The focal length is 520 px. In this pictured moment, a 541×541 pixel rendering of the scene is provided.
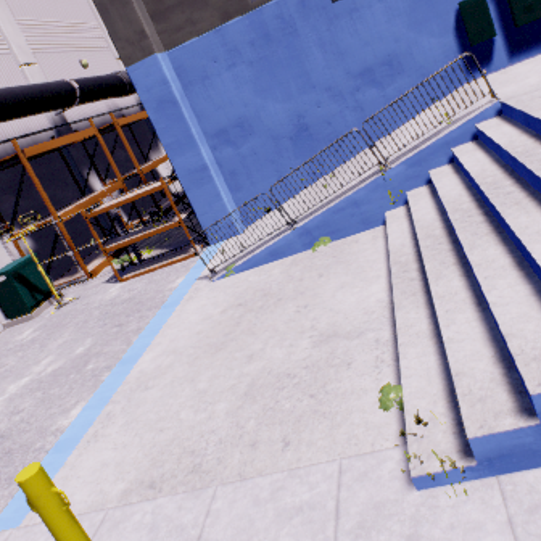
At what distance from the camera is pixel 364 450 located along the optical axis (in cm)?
485

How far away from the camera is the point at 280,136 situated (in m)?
13.1

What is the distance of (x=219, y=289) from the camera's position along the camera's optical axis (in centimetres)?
1055

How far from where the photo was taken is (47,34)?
2140 centimetres

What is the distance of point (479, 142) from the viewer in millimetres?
8739

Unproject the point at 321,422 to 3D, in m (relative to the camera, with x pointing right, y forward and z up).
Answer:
(0.53, 5.45, -1.54)

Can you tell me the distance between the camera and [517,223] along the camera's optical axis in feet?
17.6

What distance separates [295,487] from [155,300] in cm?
779

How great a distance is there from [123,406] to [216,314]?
2.35 meters

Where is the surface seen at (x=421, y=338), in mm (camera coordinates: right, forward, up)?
(1627, 5582, -711)

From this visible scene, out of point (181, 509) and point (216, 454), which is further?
point (216, 454)

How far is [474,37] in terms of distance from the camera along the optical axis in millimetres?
11140

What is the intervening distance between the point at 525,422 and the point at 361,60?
10.3 meters

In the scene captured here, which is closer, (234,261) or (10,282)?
(234,261)

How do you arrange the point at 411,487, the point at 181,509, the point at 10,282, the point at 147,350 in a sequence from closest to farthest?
the point at 411,487 → the point at 181,509 → the point at 147,350 → the point at 10,282

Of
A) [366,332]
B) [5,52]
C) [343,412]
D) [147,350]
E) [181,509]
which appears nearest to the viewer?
[181,509]

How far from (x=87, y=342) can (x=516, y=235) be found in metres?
8.87

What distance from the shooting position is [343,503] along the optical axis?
14.1 feet

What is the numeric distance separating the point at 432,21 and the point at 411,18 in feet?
1.58

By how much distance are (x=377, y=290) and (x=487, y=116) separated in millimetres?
3948

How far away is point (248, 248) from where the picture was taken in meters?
11.6

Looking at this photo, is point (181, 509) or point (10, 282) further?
point (10, 282)

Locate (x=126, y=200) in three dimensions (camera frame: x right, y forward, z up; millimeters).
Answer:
(-3774, 13565, 1898)
